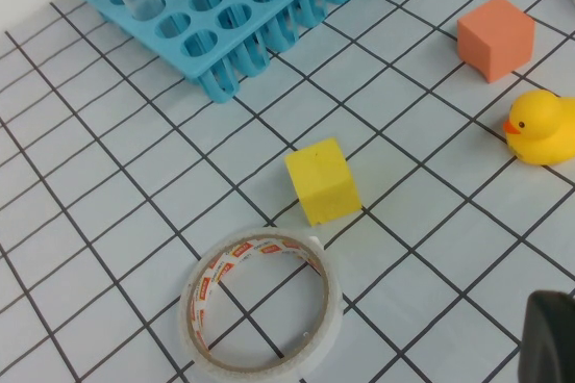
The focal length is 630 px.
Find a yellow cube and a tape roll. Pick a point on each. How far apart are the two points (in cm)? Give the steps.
Yellow cube: pixel (322, 179), depth ≈ 37.0 cm
Tape roll: pixel (239, 248), depth ≈ 37.9 cm
Offset in the image plane ≈ 6.5 cm
Depth offset = 37.9 - 37.0 = 0.9 cm
Straight-line distance = sqrt(offset in the image plane^2 + depth offset^2) = sqrt(6.5^2 + 0.9^2) = 6.6 cm
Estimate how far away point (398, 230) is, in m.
0.382
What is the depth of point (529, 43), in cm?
42.7
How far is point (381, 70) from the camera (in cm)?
46.4
